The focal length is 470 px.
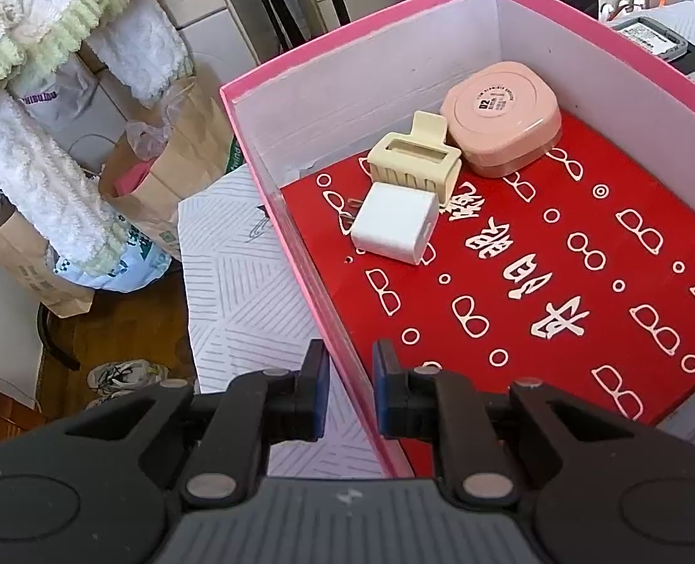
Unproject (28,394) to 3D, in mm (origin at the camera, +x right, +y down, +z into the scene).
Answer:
(-855, 322, 1031)

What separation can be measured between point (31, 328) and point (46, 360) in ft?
0.33

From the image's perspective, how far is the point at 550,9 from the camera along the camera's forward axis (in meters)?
0.23

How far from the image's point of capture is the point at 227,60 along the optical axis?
3.344 ft

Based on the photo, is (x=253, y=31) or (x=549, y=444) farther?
(x=253, y=31)

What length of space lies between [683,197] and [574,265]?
3.15 inches

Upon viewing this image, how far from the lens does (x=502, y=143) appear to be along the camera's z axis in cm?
26.5

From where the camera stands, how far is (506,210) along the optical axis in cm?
27.3

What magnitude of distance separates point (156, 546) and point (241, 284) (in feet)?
0.87

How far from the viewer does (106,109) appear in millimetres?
1032

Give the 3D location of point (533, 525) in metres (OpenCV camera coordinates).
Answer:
(0.025, 0.033, 0.053)

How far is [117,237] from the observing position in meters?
0.69

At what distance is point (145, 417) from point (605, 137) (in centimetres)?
29.1

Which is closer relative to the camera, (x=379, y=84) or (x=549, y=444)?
(x=549, y=444)

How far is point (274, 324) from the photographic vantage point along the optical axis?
28.4 centimetres

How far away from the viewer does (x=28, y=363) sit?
3.479 feet

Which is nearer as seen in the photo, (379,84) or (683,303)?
(683,303)

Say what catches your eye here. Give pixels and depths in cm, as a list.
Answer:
- pink compact [502, 116]: 27.2 cm
- white charger [395, 224]: 27.3 cm
- red printed sheet [562, 293]: 23.0 cm
- pink box [361, 22]: 26.0 cm
